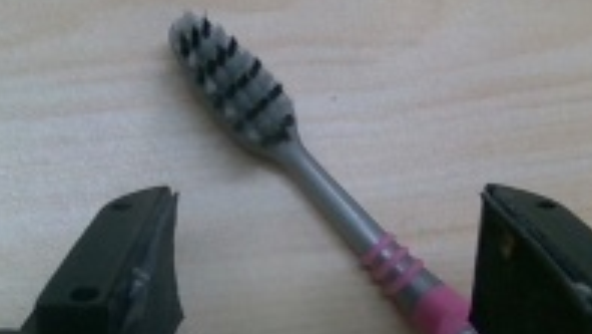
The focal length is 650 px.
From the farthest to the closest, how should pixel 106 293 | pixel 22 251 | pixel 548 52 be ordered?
pixel 548 52
pixel 22 251
pixel 106 293

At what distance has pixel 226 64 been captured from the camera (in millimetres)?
126

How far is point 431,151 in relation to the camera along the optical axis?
0.469 ft

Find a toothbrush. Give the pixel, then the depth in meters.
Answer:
(389, 269), 0.127 meters

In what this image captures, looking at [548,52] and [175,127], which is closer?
[175,127]

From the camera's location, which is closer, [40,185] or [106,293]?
[106,293]

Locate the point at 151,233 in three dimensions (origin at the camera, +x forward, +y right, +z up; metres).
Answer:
(0.085, -0.019, -0.009)

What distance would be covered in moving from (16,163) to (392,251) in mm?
73

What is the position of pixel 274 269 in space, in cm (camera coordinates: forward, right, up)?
(12.8, -0.4, -2.0)

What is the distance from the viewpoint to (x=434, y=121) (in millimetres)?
145

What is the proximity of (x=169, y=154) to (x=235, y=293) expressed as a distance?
0.030 metres

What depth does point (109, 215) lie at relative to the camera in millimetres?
87

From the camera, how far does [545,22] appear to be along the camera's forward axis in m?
0.159

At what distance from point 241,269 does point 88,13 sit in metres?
0.059

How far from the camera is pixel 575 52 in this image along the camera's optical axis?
159 mm

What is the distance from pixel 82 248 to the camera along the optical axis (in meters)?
0.078

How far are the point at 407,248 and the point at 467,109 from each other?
3.5cm

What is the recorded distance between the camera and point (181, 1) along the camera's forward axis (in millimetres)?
134
